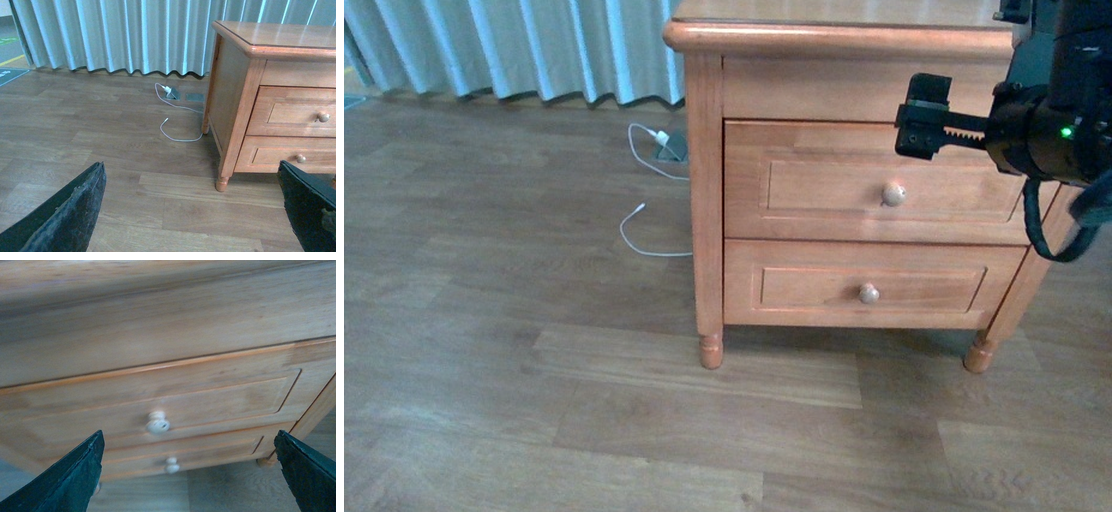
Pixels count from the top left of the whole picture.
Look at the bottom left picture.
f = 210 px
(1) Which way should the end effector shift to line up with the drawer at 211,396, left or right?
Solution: Right, that's it.
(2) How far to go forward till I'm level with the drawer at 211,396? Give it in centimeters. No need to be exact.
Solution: Still 10 cm.
